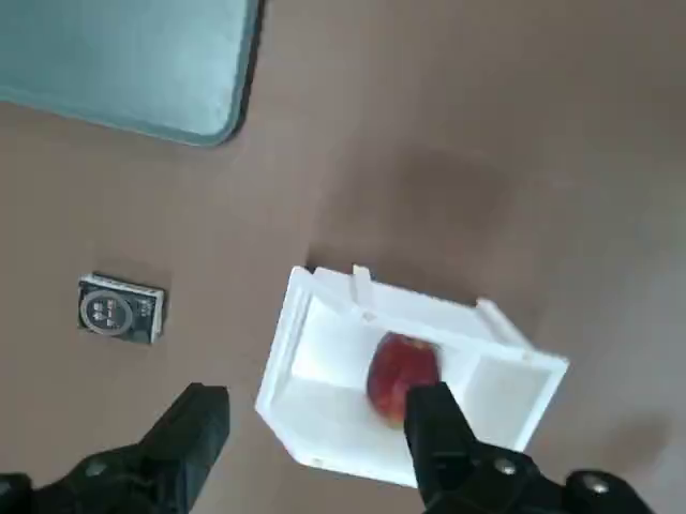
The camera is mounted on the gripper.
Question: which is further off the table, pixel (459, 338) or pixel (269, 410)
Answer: pixel (459, 338)

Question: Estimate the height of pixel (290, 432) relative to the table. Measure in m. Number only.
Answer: 0.087

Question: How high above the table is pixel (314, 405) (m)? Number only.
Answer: 0.042

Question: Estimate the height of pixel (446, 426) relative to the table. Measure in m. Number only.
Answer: 0.306

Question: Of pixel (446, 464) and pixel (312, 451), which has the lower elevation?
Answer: pixel (312, 451)

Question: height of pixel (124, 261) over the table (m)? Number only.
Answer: 0.000

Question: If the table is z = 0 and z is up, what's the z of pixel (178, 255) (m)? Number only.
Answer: 0.000

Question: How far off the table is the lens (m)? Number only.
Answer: 0.396

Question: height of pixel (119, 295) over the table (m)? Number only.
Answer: 0.023

